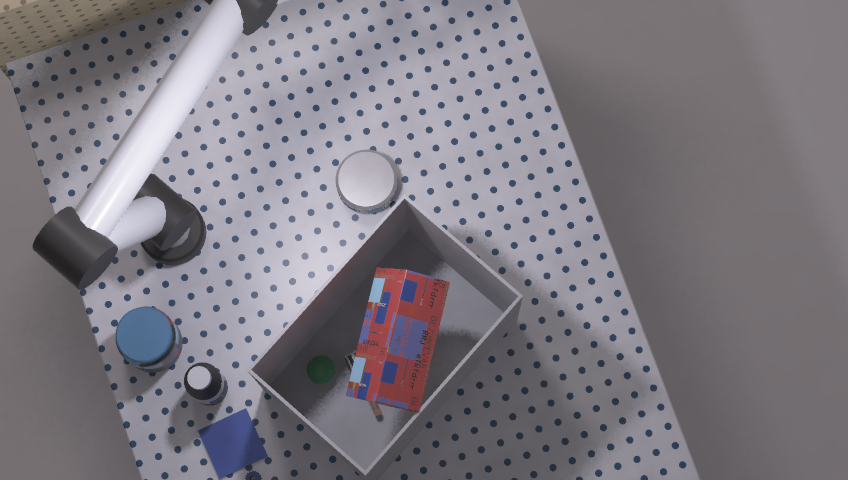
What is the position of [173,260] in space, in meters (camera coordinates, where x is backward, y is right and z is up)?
(-2.696, -0.342, -0.028)

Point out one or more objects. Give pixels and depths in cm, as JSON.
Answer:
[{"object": "box", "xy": [398, 338], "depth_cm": 245.0}, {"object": "jar", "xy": [148, 339], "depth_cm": 261.1}]

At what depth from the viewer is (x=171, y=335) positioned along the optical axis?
2.617 m

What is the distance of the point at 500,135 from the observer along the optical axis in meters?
2.756

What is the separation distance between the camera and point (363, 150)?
2721 mm

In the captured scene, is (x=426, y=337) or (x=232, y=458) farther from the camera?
(x=232, y=458)

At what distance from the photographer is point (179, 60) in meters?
2.482

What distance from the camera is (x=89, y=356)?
3.353m

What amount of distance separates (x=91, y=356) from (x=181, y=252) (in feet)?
2.364

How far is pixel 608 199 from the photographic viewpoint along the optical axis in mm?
3391

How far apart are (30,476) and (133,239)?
38.46 inches

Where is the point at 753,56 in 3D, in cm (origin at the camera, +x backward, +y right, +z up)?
(-343.4, 57.3, 31.9)

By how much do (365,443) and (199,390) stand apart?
245 millimetres

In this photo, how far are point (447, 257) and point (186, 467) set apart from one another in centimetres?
45.4

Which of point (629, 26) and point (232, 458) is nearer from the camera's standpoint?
point (232, 458)

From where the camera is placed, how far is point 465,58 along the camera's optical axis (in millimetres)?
2777

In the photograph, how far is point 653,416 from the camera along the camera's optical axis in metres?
2.682
